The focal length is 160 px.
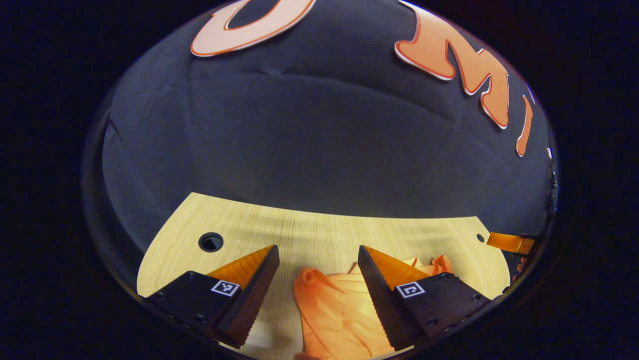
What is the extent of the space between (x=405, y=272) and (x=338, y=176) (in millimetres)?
241

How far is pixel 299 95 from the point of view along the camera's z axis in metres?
0.205

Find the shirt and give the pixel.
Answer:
[339,310]

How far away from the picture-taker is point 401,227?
37.6 cm

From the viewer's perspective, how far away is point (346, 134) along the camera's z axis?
24.8 cm

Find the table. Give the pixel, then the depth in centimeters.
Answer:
(309,234), 32.1 centimeters

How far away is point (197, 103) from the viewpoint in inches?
7.61

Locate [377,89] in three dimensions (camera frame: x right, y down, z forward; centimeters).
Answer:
(9.0, -16.4, 19.2)

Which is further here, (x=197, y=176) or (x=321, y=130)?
(x=197, y=176)

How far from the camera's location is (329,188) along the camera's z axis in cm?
32.7

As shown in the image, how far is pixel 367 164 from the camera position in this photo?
0.284m

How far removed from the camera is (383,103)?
0.207 metres

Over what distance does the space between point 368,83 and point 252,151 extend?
0.237 m

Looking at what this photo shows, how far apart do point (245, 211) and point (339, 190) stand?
0.224 metres

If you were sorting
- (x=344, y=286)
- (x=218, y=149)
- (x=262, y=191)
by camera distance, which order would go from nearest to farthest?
(x=344, y=286)
(x=218, y=149)
(x=262, y=191)

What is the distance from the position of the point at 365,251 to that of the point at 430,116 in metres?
0.273

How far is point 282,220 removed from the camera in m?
0.342

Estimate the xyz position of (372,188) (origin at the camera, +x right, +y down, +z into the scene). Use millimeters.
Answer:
(113, 9, 322)

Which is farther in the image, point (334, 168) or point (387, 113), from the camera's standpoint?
point (334, 168)
